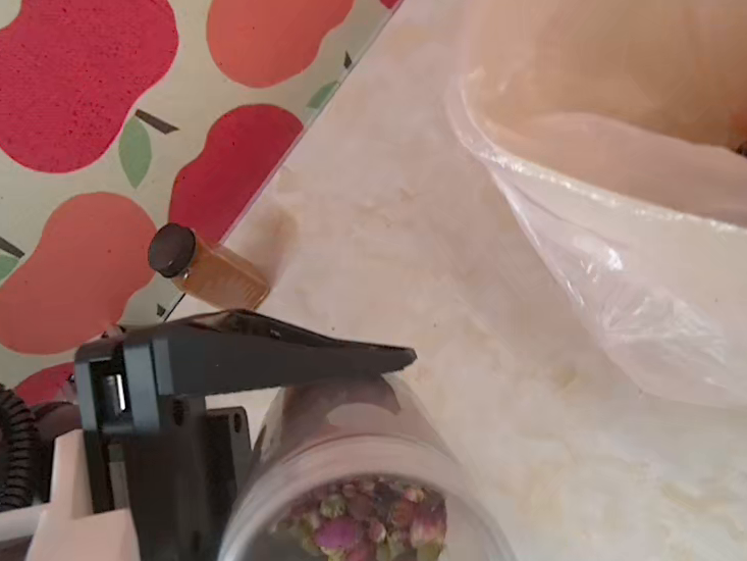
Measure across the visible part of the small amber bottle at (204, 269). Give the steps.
Real size ≈ 11.1 cm
Edge pixels: (152, 241), (261, 301)
Size in the image = sqrt((261 - 152)^2 + (301 - 241)^2) = 124 px
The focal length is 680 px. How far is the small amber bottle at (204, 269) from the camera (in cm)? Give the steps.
Depth = focal length * real size / size in the image = 680 * 11.1 / 124 = 60.9 cm
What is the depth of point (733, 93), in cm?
38.8
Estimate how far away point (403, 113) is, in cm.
64.3
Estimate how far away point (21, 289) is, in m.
0.671
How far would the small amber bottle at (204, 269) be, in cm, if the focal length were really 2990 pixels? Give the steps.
Depth = focal length * real size / size in the image = 2990 * 11.1 / 124 = 267.7 cm
